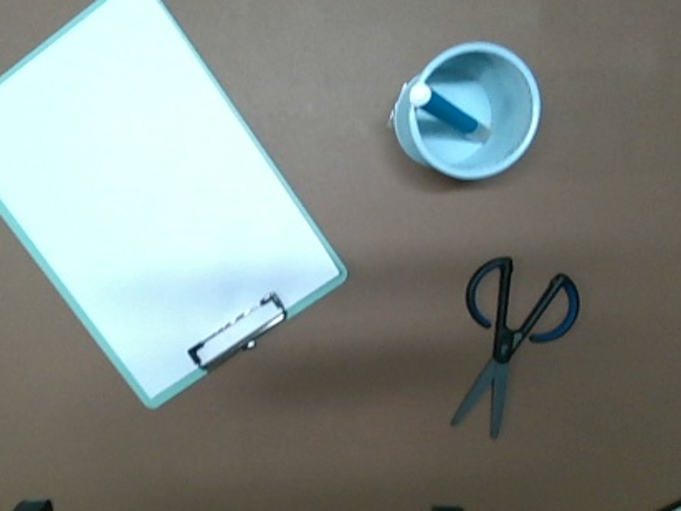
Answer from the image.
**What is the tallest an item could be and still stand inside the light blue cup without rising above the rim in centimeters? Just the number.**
9

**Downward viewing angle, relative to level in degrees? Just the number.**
82

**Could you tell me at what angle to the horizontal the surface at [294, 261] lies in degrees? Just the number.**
1

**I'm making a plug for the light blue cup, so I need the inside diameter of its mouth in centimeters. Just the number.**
8

